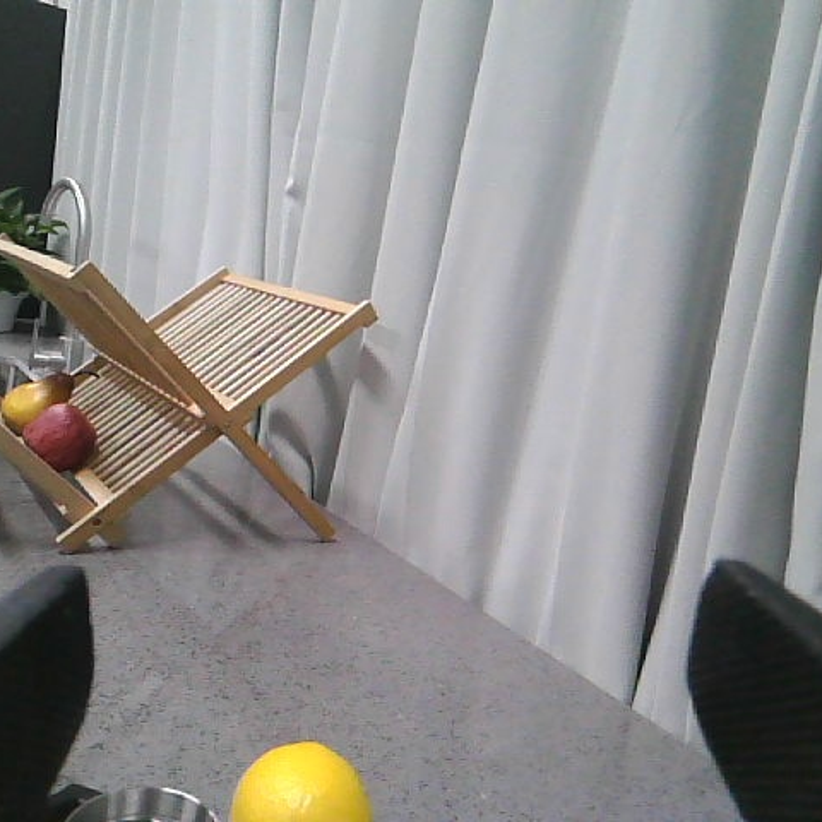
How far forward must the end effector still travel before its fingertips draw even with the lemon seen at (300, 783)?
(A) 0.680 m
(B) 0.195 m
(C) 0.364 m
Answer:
B
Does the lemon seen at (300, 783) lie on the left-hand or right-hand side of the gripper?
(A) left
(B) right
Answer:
A
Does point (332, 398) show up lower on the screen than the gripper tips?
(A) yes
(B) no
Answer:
B
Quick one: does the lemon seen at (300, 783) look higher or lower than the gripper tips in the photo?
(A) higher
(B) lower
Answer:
B
